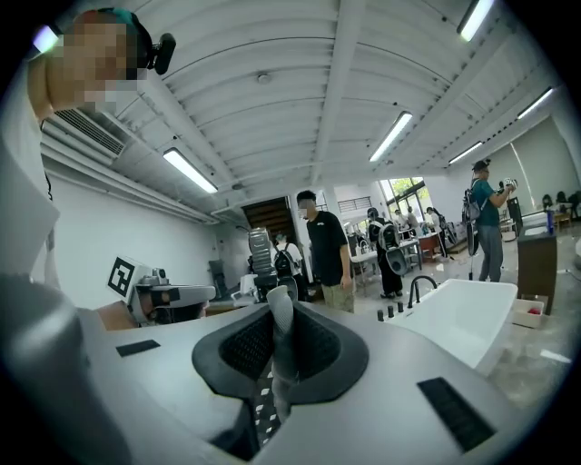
> does the spot at pixel (356, 160) exceed 400 centimeters in distance from the camera
Write 1 for yes and 0 for no.
0
> So how far away from us is the point located at (281, 334) in this picture? Tell me briefly.
Somewhere near 9 centimeters.
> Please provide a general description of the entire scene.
A wide-angle view looks past a gripper with dark jaws holding a pale, elongated object. Several people stand in a large room with white walls and long ceiling lights, some of them wearing or carrying equipment. A white basin with a dark faucet is on the right, and a black-and-white marker is on the left.
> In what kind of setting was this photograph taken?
A large, bright indoor workspace.
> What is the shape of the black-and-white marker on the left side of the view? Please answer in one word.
Square
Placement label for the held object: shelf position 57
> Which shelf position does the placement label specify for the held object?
The label specifies shelf position 57.
